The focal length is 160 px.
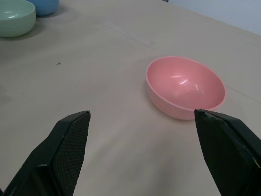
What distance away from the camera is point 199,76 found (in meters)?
0.308

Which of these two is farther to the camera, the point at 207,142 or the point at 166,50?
the point at 166,50

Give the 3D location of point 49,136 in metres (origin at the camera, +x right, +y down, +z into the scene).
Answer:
(-0.034, 0.016, 0.068)

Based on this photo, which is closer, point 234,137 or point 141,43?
point 234,137

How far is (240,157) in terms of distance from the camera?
0.194 feet

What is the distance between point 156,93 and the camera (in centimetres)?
23.5

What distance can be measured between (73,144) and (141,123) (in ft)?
0.596

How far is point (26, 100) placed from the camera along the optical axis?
258 millimetres

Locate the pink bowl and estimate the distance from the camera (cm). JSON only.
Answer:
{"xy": [185, 86], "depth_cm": 30.3}

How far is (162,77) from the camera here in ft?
0.981

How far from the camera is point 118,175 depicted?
0.190m

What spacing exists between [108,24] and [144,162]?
418mm

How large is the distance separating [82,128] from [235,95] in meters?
0.333

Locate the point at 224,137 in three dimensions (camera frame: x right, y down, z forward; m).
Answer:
(0.041, 0.017, 0.069)

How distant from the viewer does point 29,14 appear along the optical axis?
14.01 inches

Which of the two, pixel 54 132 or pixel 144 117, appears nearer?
pixel 54 132

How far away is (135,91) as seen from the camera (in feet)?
0.968

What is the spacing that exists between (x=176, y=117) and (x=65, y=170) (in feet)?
0.666
